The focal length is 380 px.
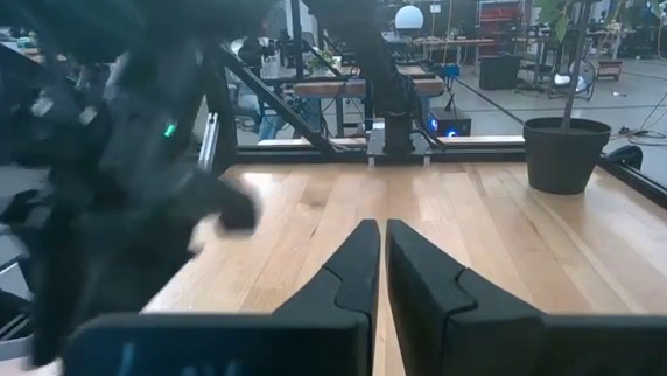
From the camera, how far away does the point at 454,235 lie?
482 mm

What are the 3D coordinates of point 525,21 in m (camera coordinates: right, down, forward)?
(1.973, -1.708, 3.773)

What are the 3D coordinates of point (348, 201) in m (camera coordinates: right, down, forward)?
(0.023, 0.021, 0.599)

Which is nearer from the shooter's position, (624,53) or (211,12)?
(211,12)

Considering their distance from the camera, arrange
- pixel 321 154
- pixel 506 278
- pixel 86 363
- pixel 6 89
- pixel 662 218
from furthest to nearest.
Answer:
pixel 321 154, pixel 662 218, pixel 506 278, pixel 6 89, pixel 86 363

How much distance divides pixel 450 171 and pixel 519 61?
12.634 feet

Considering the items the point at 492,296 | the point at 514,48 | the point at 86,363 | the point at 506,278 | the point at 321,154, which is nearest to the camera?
the point at 86,363

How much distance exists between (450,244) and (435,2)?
12.263 ft

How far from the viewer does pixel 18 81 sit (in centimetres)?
17.0

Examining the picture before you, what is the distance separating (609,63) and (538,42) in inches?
38.29

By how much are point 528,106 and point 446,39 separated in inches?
41.01

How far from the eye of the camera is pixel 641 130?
327.0cm

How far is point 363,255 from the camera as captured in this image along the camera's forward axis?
0.085 m

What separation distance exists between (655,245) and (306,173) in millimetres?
532

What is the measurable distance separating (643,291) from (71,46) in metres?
0.500

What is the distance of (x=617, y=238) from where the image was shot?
452mm

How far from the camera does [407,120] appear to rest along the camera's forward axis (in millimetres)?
724

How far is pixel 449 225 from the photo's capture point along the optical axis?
0.505m

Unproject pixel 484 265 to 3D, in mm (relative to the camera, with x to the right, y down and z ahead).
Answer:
(169, 86, 418)

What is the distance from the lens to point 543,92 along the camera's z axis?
3.911 meters

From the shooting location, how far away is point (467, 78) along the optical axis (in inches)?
152.45

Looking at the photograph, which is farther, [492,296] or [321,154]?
[321,154]

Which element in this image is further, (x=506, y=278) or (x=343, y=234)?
(x=343, y=234)
